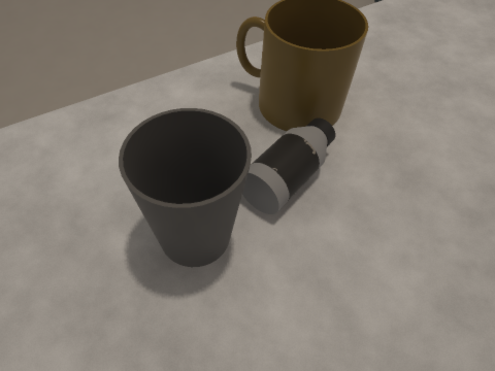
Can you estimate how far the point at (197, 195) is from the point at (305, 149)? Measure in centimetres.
10.7
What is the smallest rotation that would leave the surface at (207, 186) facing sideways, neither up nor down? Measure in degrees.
7
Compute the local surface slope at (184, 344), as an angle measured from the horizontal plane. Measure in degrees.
0
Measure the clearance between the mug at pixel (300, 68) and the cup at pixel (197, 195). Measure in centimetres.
11.6
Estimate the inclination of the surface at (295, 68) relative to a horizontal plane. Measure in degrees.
90
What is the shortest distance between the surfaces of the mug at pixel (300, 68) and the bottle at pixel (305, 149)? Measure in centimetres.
0.9
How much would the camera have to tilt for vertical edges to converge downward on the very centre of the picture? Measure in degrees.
37
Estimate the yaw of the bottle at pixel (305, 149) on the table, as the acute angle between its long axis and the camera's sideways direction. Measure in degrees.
51
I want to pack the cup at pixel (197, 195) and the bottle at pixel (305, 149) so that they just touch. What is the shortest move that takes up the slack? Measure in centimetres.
2.3
